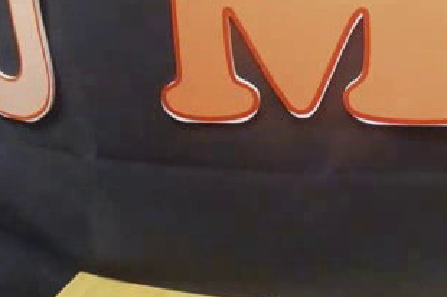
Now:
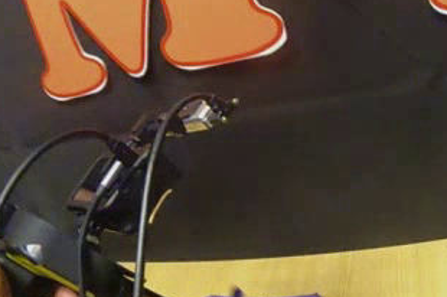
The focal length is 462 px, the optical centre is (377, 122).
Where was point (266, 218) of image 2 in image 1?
[370, 271]
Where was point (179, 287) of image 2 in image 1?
out of view
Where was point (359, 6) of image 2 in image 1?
out of view
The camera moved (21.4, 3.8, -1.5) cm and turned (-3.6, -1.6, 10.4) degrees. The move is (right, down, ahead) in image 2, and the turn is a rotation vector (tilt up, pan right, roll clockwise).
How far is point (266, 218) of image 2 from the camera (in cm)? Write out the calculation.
Match in image 1: (370, 271)
Lens distortion: too large to triangulate
Estimated depth ≈ 66.2 cm
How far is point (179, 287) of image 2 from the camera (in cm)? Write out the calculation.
Match in image 1: out of view, so can't triangulate
Estimated depth ≈ 68.2 cm
